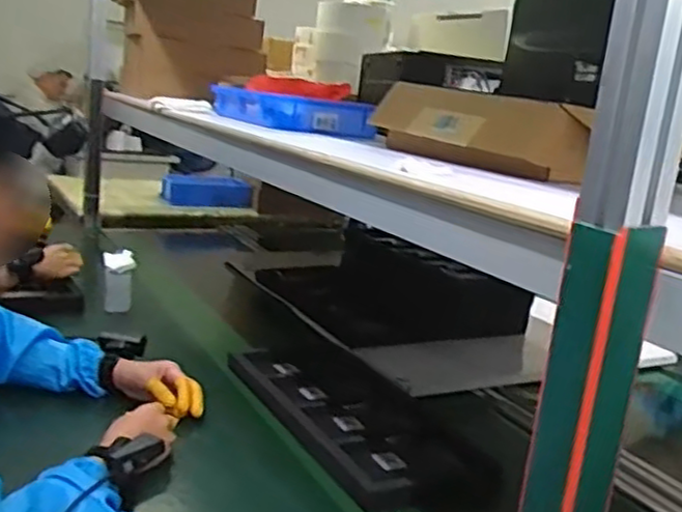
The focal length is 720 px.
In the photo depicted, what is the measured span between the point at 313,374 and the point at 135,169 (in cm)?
153.5

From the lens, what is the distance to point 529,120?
36.00 inches

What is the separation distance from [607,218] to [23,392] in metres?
0.819

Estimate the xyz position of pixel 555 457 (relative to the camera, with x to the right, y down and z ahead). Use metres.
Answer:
(0.148, 0.139, 0.497)

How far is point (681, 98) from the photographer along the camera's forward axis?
0.452 m

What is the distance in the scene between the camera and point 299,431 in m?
0.990

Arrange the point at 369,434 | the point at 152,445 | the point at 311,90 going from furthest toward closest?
the point at 311,90, the point at 369,434, the point at 152,445

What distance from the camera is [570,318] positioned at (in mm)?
483

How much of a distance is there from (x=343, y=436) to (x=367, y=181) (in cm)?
38.4

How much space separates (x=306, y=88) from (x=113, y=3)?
1301 millimetres

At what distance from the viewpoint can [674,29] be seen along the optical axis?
0.435m

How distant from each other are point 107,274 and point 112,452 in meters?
0.636

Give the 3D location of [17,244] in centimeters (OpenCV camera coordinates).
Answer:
(-41.7, -1.5, 92.5)

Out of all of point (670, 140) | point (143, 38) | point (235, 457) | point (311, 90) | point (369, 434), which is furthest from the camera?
point (143, 38)

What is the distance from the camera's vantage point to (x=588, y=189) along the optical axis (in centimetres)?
47.9

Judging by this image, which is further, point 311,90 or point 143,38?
point 143,38

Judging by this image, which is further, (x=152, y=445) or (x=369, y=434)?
(x=369, y=434)

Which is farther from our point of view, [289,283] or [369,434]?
[289,283]

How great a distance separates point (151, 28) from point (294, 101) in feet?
3.413

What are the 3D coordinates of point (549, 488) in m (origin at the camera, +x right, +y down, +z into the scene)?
(0.145, 0.162, 0.500)

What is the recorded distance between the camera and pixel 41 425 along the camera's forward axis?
974mm

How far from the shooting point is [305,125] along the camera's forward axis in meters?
1.352

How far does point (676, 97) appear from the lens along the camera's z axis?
17.68 inches
